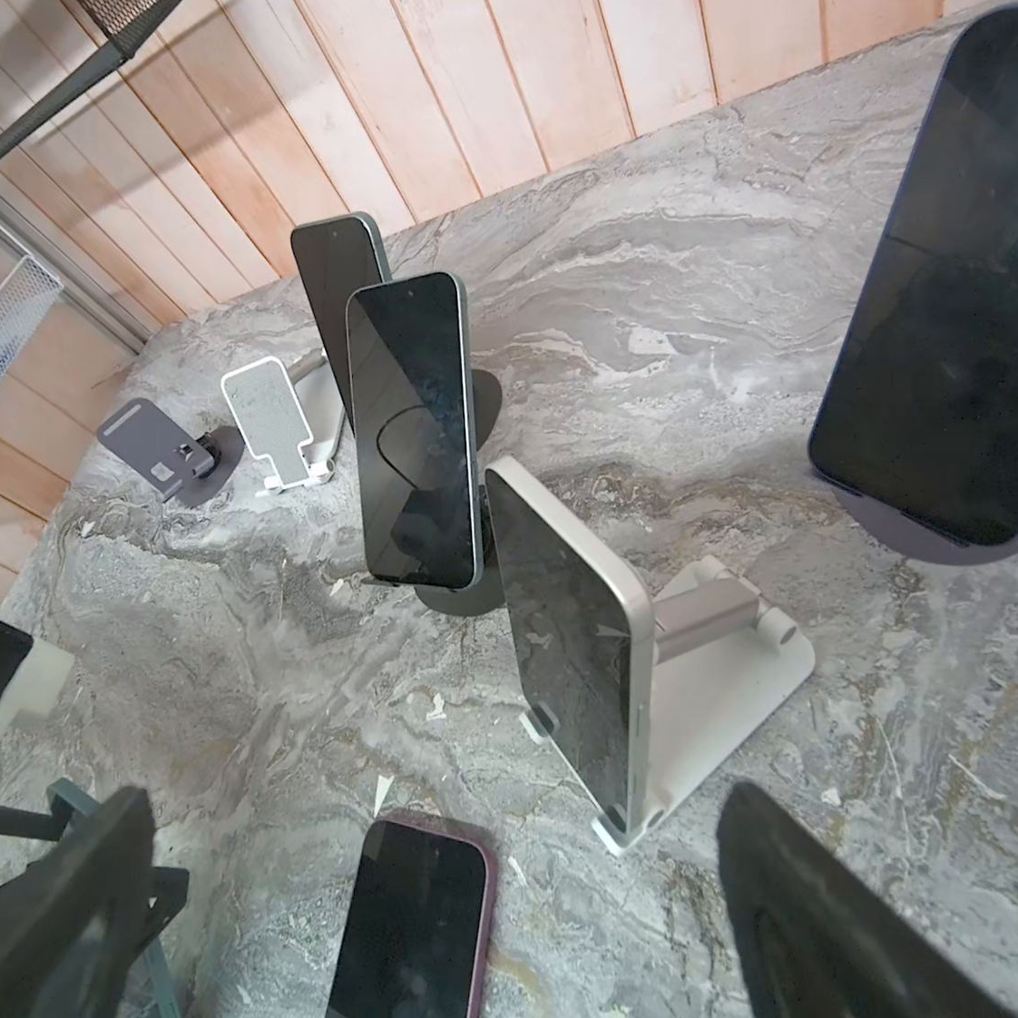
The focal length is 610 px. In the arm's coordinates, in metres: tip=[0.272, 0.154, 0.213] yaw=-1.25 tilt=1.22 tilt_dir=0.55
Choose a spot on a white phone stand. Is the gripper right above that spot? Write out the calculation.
White phone stand: pixel (285, 404)
Where the gripper would land: (704, 925)
Error right in the picture ≈ -0.210 m
Error up in the picture ≈ 0.312 m
Picture right, in the arm's axes = (cos(yaw), sin(yaw)) = (cos(-1.25), sin(-1.25)) = (0.315, -0.949)
Picture up, in the arm's axes = (-sin(yaw), cos(yaw)) = (0.949, 0.315)
Move = error right × picture right + error up × picture up = -0.210 × (0.315, -0.949) + 0.312 × (0.949, 0.315) = (0.230, 0.298) m
Goal = tip + move = (0.272, 0.154) + (0.230, 0.298) = (0.502, 0.452) m
Length of the move = √(0.230² + 0.298²) = 0.376 m
Lined up (within 0.02 m)? 0.376 ≥ 0.02, so no
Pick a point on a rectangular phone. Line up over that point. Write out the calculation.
Rectangular phone: pixel (412, 960)
Where the gripper would land: (704, 925)
Error right in the picture ≈ -0.123 m
Error up in the picture ≈ -0.006 m
Picture right, in the arm's axes = (cos(yaw), sin(yaw)) = (cos(-1.25), sin(-1.25)) = (0.315, -0.949)
Picture up, in the arm's axes = (-sin(yaw), cos(yaw)) = (0.949, 0.315)
Move = error right × picture right + error up × picture up = -0.123 × (0.315, -0.949) + (-0.006) × (0.949, 0.315) = (-0.044, 0.115) m
Goal = tip + move = (0.272, 0.154) + (-0.044, 0.115) = (0.228, 0.269) m
Length of the move = √((-0.044)² + 0.115²) = 0.123 m
Lined up before the move (within 0.02 m)? 0.123 ≥ 0.02, so no
